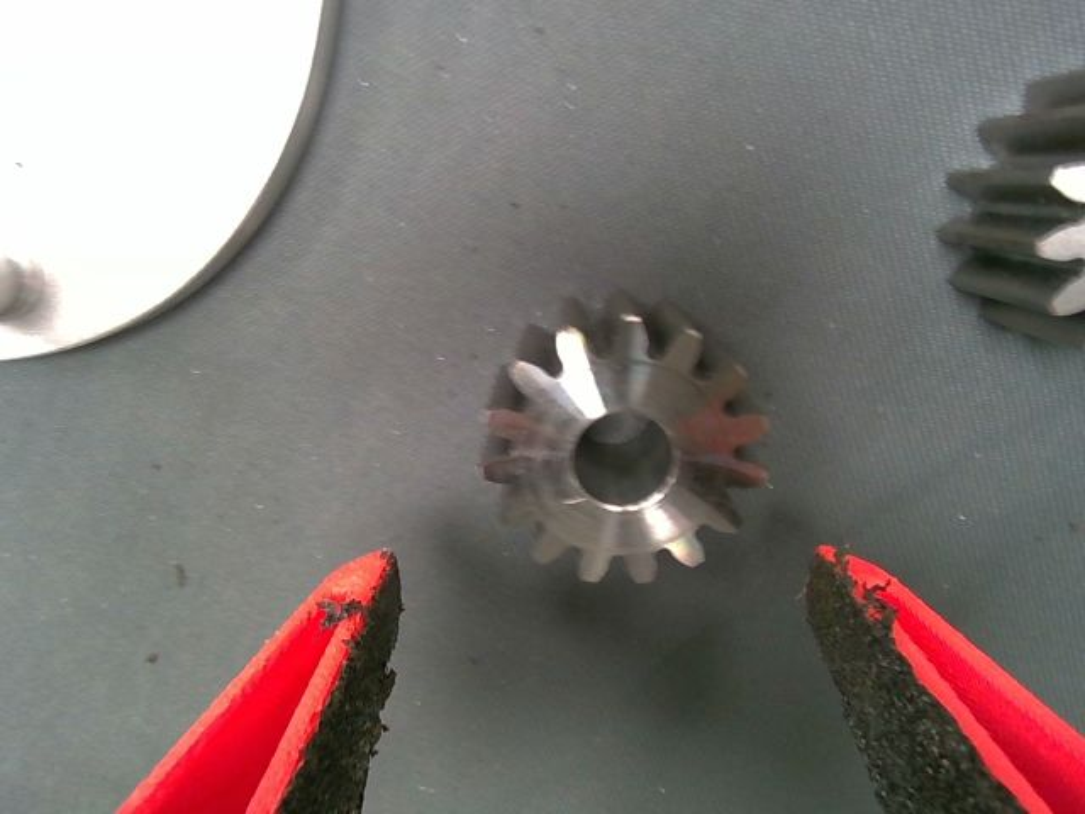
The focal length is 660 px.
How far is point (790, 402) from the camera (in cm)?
11.8
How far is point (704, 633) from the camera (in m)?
0.135
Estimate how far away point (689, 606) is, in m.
0.133
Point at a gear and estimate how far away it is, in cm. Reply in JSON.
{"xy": [616, 433], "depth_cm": 11.6}
